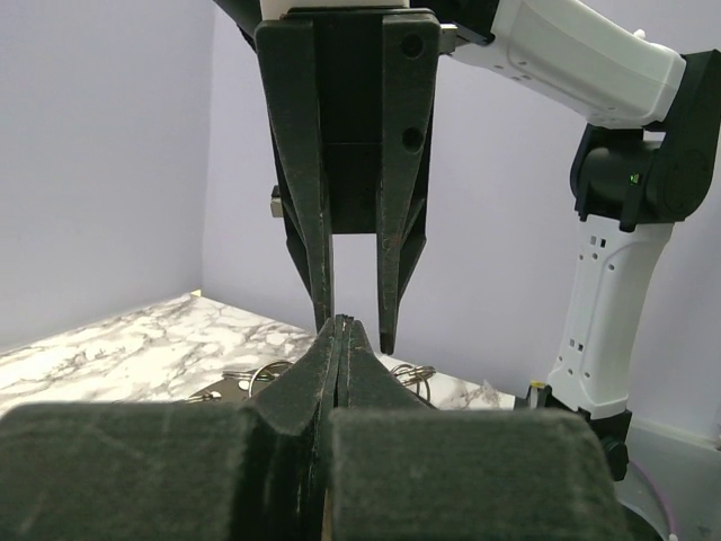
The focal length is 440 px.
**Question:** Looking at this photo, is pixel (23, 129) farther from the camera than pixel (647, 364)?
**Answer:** No

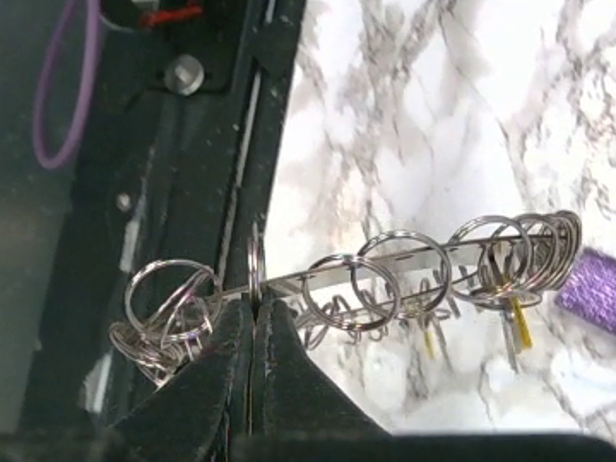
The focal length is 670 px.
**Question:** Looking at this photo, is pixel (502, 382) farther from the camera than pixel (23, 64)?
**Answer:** No

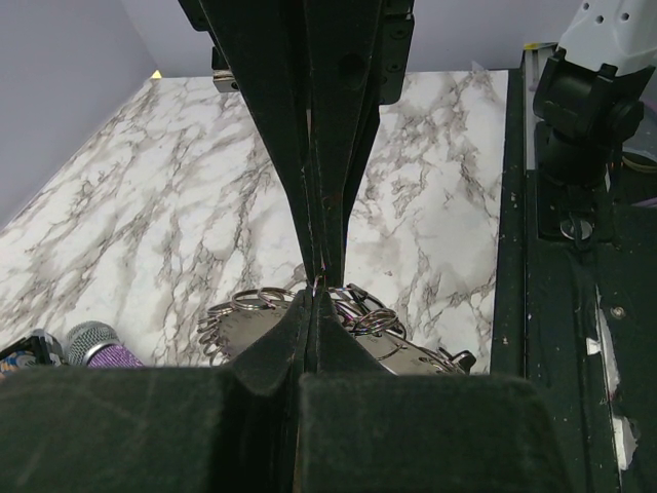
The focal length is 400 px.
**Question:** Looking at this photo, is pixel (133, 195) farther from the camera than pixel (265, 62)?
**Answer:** Yes

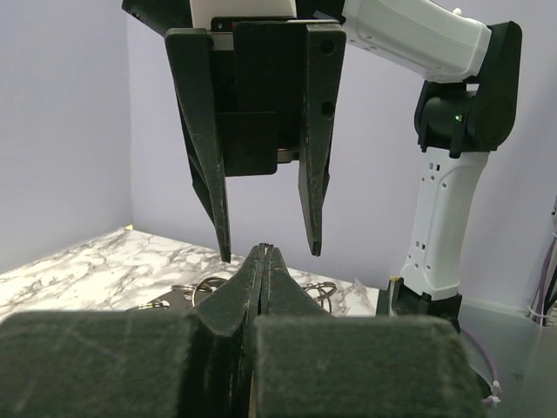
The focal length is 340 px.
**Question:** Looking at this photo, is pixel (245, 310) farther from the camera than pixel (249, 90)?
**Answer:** No

